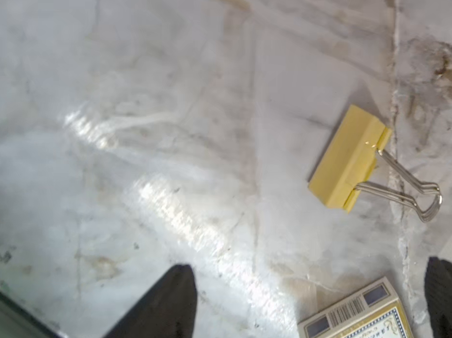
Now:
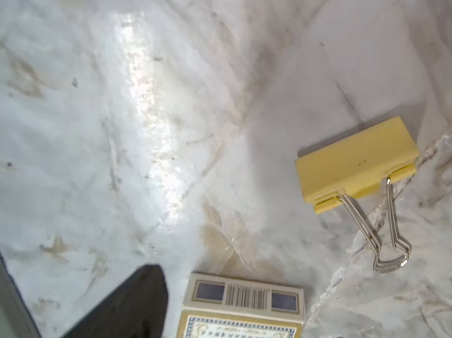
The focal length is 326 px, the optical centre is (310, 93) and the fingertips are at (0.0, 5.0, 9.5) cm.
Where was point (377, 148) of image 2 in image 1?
[350, 135]
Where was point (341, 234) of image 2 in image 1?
[380, 213]
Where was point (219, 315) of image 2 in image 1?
out of view
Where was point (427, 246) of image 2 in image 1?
[448, 174]
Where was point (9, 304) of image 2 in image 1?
out of view
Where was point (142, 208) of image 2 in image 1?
[231, 300]
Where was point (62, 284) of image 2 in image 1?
out of view
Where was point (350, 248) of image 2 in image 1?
[395, 218]
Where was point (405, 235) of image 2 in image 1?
[425, 179]
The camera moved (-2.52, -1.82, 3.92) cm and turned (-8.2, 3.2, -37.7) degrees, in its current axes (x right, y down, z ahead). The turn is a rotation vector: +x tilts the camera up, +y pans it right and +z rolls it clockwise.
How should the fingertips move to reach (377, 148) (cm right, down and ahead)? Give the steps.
Same point in image 1: (350, 135)
Lens distortion: small
Corrected for the turn = (350, 135) rotated by (8.2, -3.2, 37.7) degrees = (314, 101)
Disparity in x = 314 - 377 = -63 px
Pixels from centre = 314 - 310 = 4 px
Depth = (focal length * move right - pixels from centre * move ahead) / disparity = (326 * (-2.52) - 4 * 3.92) / (-63) = (-821.52 - 15.68) / (-63) = -837.2 / (-63) = 13.3 cm
Right of the camera = (x - centre x) * depth / focal length = (377 - 310) * 13.3 / 326 = 2.7 cm
Down from the camera = (y - centre y) * depth / focal length = (148 - 93) * 13.3 / 326 = 2.2 cm
From the fingertips = (right, down, depth) - fingertips = (2.7, 2.2, 13.3) - (0.0, 5.0, 9.5) = (2.7, -2.8, 3.8) cm
Is that point where the fingertips would close? no
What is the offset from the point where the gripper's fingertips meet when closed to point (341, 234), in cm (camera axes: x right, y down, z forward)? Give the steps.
Same point in image 1: (380, 213)
Lens distortion: small
Corrected for the turn = (380, 213) rotated by (8.2, -3.2, 37.7) degrees = (291, 176)
Disparity in y = 176 - 234 = -58 px
Pixels from centre = 176 - 93 = 83 px
Depth = (focal length * move down - pixels from centre * move ahead) / disparity = (326 * (-1.82) - 83 * 3.92) / (-58) = (-593.32 - 325.36) / (-58) = -918.68 / (-58) = 15.8 cm
Right of the camera ~ 1.5 cm
Down from the camera ~ 6.4 cm
From the fingertips = (right, down, depth) - fingertips = (1.5, 6.4, 15.8) - (0.0, 5.0, 9.5) = (1.5, 1.4, 6.3) cm
Is that point where the fingertips would close? no
